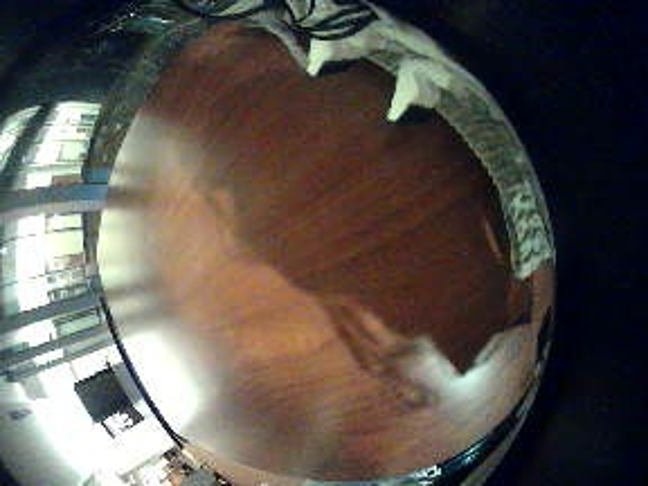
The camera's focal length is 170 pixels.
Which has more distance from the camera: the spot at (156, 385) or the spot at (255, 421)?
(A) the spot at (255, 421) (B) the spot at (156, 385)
(B) the spot at (156, 385)
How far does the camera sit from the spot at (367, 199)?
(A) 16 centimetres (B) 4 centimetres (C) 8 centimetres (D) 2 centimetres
(C) 8 centimetres
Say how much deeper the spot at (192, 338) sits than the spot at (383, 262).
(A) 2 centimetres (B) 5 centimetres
(A) 2 centimetres
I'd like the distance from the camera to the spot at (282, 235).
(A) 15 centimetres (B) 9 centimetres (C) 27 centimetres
(B) 9 centimetres
